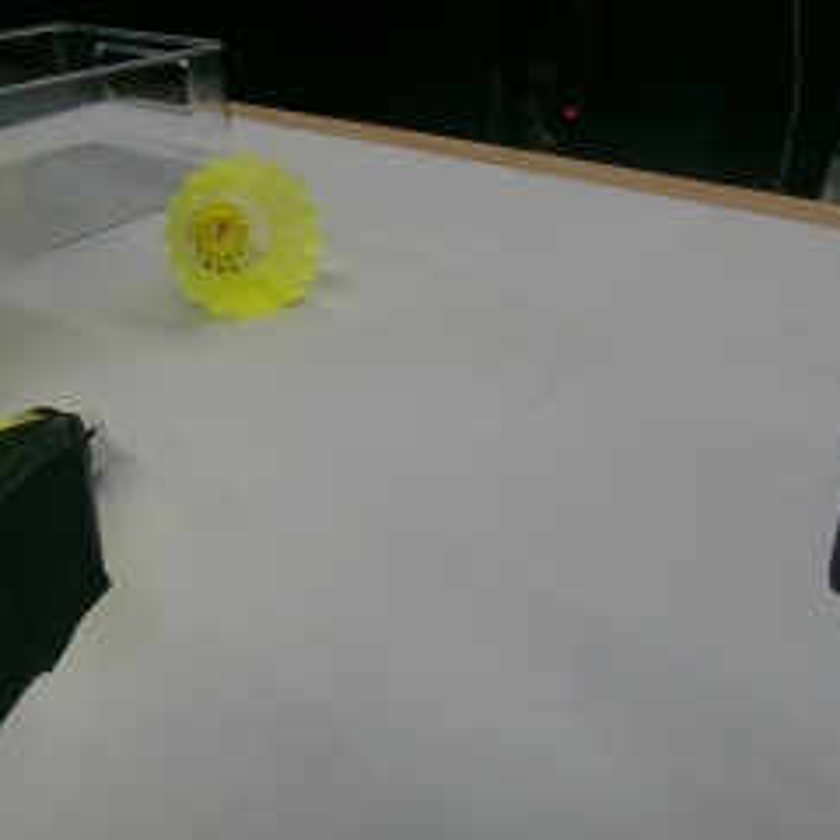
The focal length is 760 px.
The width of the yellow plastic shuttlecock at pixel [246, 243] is 6 cm.
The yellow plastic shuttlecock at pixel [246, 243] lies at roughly 33 cm from the camera.
